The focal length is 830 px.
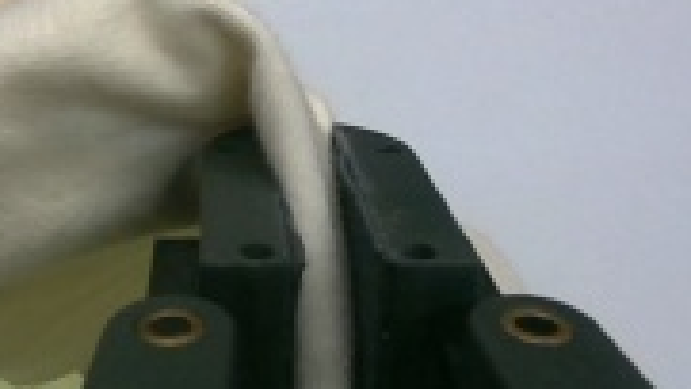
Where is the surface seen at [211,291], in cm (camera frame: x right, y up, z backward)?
(-1.3, -0.9, -7.7)

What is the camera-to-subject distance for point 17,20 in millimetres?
98

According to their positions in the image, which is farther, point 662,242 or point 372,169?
point 662,242

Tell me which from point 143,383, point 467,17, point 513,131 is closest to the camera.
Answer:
point 143,383

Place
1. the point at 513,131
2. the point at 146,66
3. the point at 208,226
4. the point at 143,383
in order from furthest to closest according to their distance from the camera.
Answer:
the point at 513,131 → the point at 146,66 → the point at 208,226 → the point at 143,383

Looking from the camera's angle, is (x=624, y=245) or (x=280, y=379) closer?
(x=280, y=379)

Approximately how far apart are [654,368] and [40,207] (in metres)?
0.274

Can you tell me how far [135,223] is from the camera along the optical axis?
123 millimetres

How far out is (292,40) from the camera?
0.428m

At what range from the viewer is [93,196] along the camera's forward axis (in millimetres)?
115

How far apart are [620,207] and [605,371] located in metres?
0.331

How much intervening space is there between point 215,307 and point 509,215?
306 mm

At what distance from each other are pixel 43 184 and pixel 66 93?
15 mm

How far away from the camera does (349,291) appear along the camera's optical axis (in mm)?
92

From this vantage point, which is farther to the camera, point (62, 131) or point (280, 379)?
point (62, 131)

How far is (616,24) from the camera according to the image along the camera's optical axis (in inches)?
19.04

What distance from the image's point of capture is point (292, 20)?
440 mm

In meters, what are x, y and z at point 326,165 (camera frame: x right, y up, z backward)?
(-0.003, 0.003, -0.098)

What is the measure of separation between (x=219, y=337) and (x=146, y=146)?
0.169 ft

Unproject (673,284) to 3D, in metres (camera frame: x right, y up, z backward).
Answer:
(0.130, -0.035, -0.358)

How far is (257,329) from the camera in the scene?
3.10 inches

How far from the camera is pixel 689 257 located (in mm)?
370

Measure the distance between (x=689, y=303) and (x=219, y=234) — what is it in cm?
31.0
